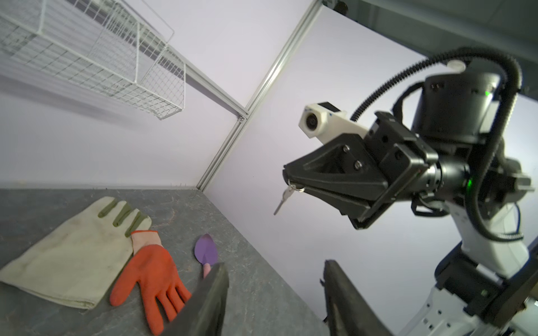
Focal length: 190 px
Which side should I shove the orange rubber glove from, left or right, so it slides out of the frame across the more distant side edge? Left
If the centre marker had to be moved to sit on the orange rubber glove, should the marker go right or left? Left
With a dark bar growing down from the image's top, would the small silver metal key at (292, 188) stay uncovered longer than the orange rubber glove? No
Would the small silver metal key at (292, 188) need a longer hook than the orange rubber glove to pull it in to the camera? No
